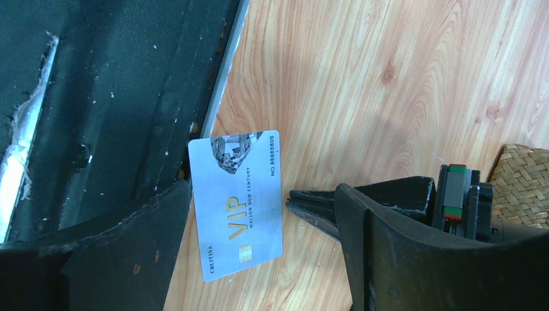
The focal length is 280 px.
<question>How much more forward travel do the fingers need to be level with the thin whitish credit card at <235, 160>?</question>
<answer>Around 1.6cm forward.</answer>
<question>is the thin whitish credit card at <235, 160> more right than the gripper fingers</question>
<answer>no</answer>
